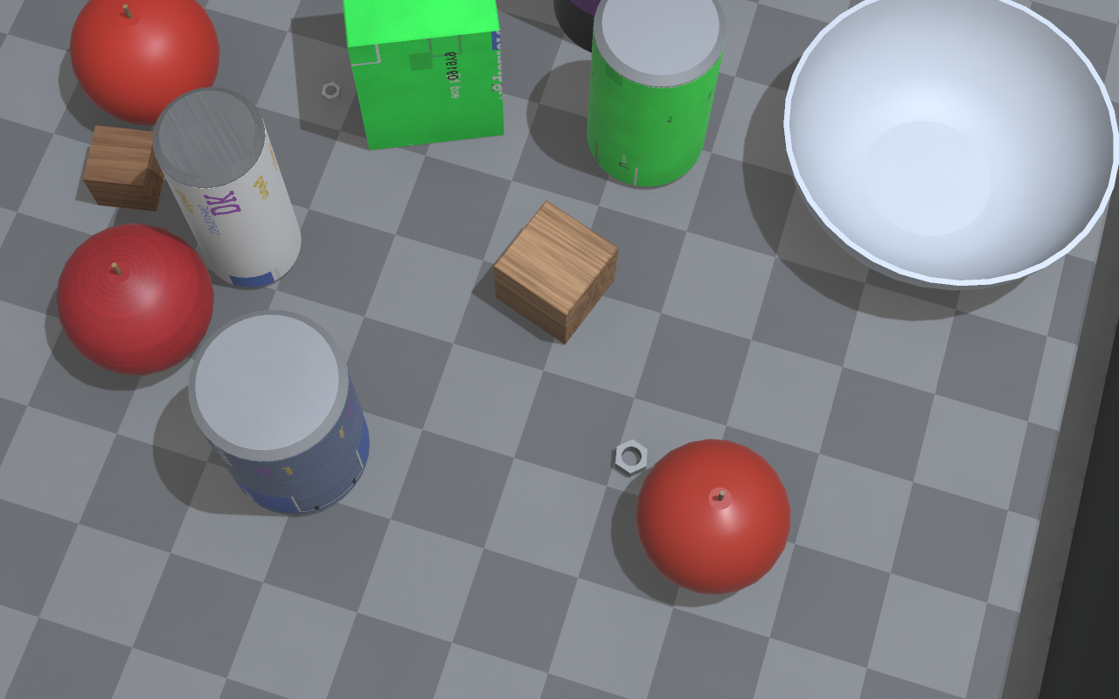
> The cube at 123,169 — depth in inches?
34
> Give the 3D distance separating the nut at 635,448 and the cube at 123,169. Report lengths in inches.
12
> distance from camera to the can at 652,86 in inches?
31
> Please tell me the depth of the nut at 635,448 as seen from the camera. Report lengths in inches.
33
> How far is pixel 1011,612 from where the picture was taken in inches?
33
